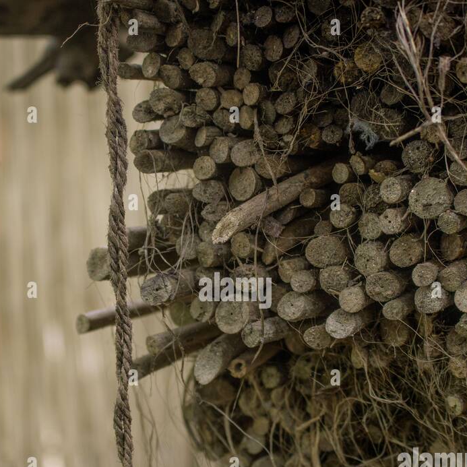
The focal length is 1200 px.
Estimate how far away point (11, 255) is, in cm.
203.4
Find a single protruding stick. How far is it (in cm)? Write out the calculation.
Pixel: (271, 201)
Edge pixels: (212, 238), (335, 163)
Size in the image = sqrt((335 - 212)^2 + (238 - 163)^2) = 144 px
Actual size ≈ 13.4 cm
Depth = focal length * actual size / size in the image = 1200 * 13.4 / 144 = 111.7 cm
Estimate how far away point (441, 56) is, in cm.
105.9
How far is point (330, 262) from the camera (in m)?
1.12
